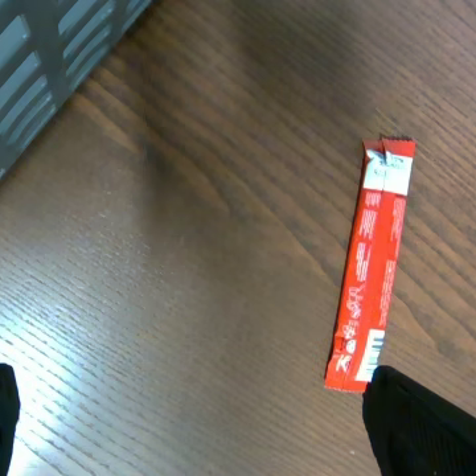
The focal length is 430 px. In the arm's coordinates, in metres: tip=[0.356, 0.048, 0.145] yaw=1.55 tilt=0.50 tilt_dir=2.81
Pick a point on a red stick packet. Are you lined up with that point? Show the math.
Red stick packet: at (389, 152)
Spot straight below the gripper: (142, 300)
Offset right in the image ≈ 0.149 m
Offset up in the image ≈ 0.090 m
Image right, in the arm's axes = (cos(yaw), sin(yaw)) = (cos(1.55), sin(1.55)) = (0.021, 1.000)
Image up, in the arm's axes = (-sin(yaw), cos(yaw)) = (-1.000, 0.021)
Move = offset right × image right + offset up × image up = 0.149 × (0.021, 1.000) + 0.090 × (-1.000, 0.021) = (-0.087, 0.151) m
Target = tip + move = (0.356, 0.048) + (-0.087, 0.151) = (0.269, 0.199) m
Distance to move = √((-0.087)² + 0.151²) = 0.174 m
Lined up (within 0.02 m)? 0.174 ≥ 0.02, so no
